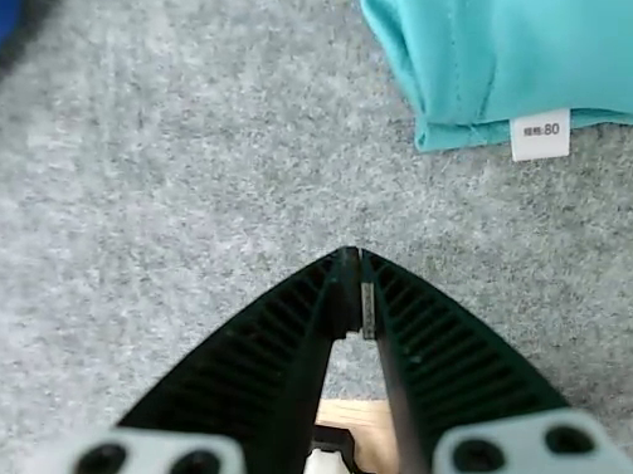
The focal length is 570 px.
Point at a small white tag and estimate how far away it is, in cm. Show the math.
Position in the image: (540, 136)
Opposite edges: (511, 138), (569, 132)
Span in the image = sqrt((569 - 511)^2 + (138 - 132)^2) = 58 px
Real span: about 1.5 cm
Depth = focal length * real span / span in the image = 570 * 1.5 / 58 = 14.7 cm
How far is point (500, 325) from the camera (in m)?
0.190
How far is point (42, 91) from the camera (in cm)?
15.1
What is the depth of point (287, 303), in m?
0.114
